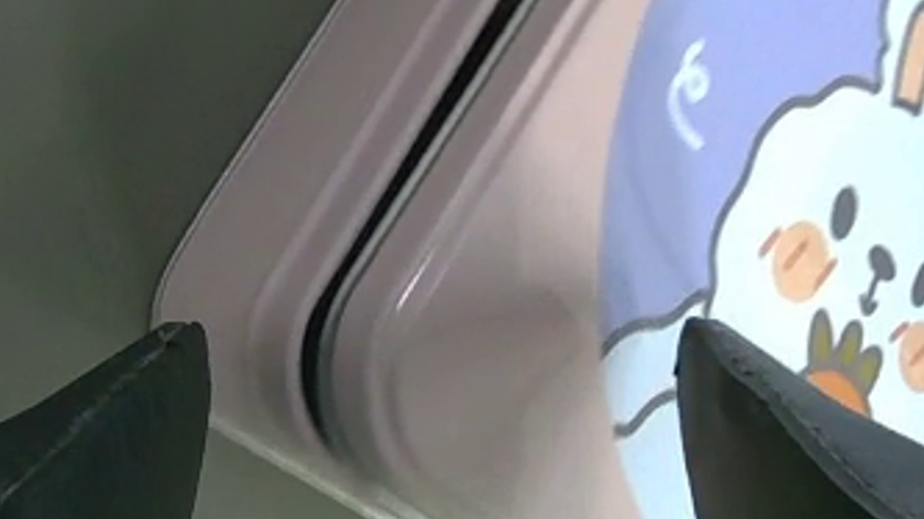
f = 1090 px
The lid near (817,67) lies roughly 8.0 cm from the fingertips.
